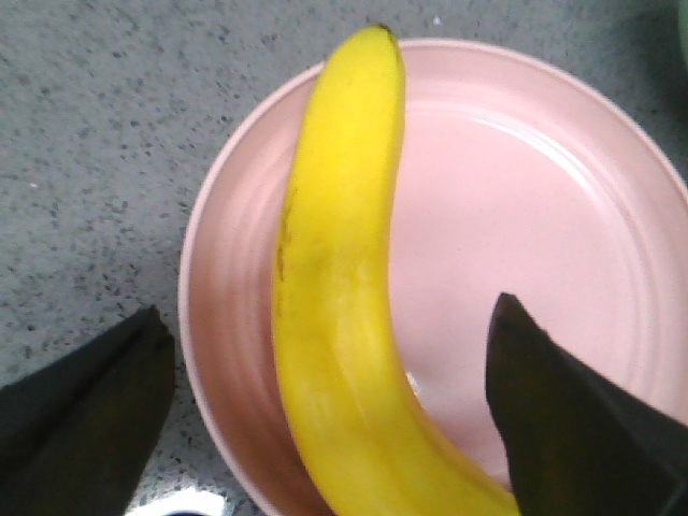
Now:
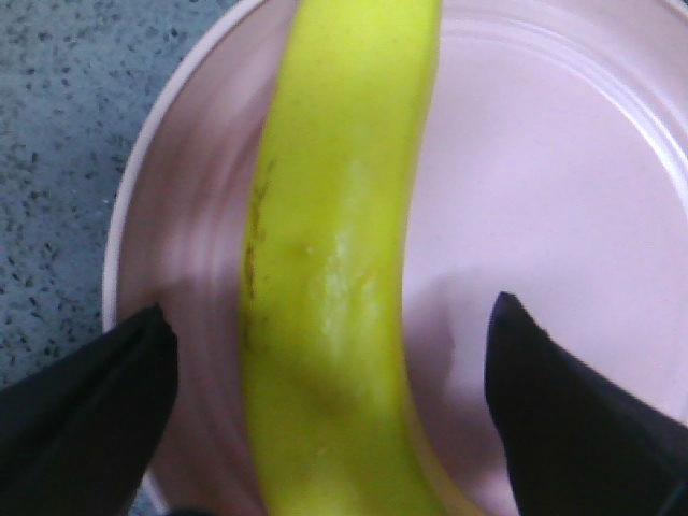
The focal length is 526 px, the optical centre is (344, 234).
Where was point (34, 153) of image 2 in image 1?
[125, 201]
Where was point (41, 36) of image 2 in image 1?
[132, 123]
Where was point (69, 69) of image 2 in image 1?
[151, 144]
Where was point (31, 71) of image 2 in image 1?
[124, 146]
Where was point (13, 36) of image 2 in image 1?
[112, 123]
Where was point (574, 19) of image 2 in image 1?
[507, 96]
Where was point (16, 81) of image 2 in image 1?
[114, 153]
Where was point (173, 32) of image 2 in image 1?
[223, 118]
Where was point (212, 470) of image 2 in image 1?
[252, 419]
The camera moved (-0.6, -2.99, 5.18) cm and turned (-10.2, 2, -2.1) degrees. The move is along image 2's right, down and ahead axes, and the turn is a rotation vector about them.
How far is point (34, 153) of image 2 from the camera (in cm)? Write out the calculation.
In image 1: (125, 201)
Lens distortion: small
With the camera's turn undone = (125, 201) rotated by (10.2, -2, 2.1) degrees = (99, 95)
Shift in x = 99 - 34 = 65 px
Pixels from centre = 99 - 344 = -245 px
Depth = (focal length * move right - pixels from centre * move ahead) / shift = (526 * (-0.6) - (-245) * 5.18) / 65 = (-315.6 - (-1269.1)) / 65 = 953.5 / 65 = 14.7 cm
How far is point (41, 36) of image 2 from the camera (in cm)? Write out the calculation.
In image 1: (132, 123)
Lens distortion: small
With the camera's turn undone = (132, 123) rotated by (10.2, -2, 2.1) degrees = (104, 9)
Shift in x = 104 - 41 = 63 px
Pixels from centre = 104 - 344 = -240 px
Depth = (focal length * move right - pixels from centre * move ahead) / shift = (526 * (-0.6) - (-240) * 5.18) / 63 = (-315.6 - (-1243.2)) / 63 = 927.6 / 63 = 14.7 cm
